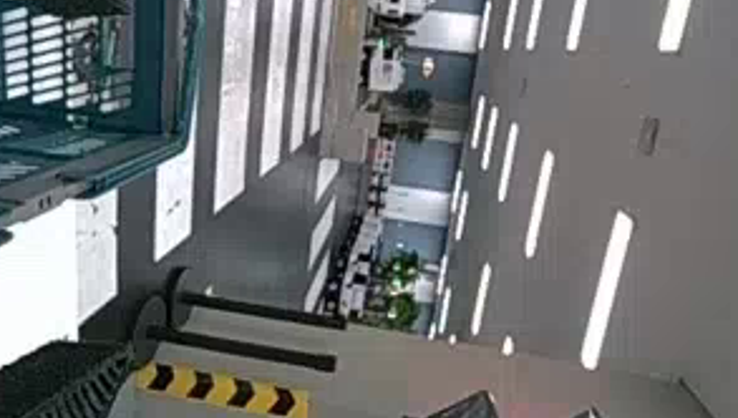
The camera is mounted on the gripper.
distant one of point column 177, row 268, point column 628, row 245: point column 628, row 245
point column 89, row 250 range from camera: 191 centimeters
range offset point column 505, row 232 behind the crate at column 31, row 169: 790 centimeters
point column 104, row 248 depth value: 202 centimeters
excess range of point column 462, row 237 relative to point column 595, row 338: 816 centimeters
